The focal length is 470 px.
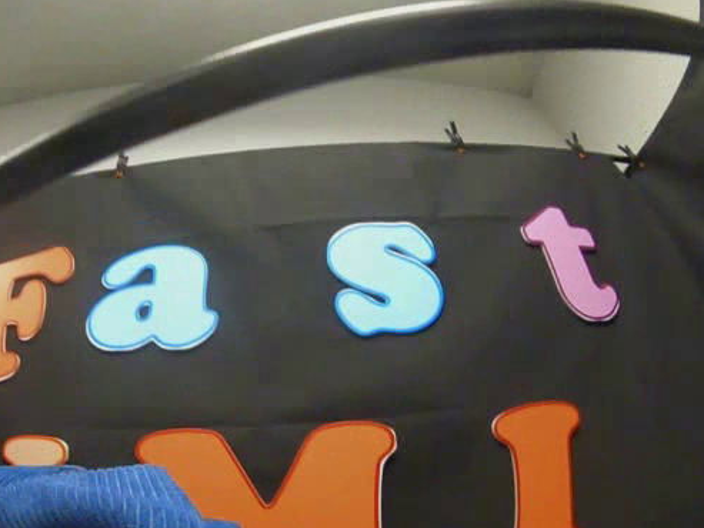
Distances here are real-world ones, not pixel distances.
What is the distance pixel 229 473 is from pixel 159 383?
0.645 ft

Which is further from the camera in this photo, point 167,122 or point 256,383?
point 256,383

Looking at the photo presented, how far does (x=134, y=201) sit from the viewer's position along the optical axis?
0.91 m

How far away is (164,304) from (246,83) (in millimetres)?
686

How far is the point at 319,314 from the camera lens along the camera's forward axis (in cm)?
73.2

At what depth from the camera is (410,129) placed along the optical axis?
183.5 cm

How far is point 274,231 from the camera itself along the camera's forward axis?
0.85 meters

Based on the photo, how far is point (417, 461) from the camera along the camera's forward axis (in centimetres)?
58.7

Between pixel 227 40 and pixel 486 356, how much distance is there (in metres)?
1.89

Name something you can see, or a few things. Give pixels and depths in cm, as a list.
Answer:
- black rail (276,62): 11.8 cm

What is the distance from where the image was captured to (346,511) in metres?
0.53

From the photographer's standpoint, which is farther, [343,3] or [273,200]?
[343,3]

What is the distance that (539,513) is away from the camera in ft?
1.81

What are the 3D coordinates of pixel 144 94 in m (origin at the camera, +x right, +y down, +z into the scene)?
(-0.056, -0.060, 0.118)

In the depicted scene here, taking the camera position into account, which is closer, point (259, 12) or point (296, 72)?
point (296, 72)

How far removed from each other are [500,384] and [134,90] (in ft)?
2.26

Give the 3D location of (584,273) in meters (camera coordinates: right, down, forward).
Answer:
(0.489, -0.002, 0.861)

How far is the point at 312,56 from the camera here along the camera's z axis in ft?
0.39
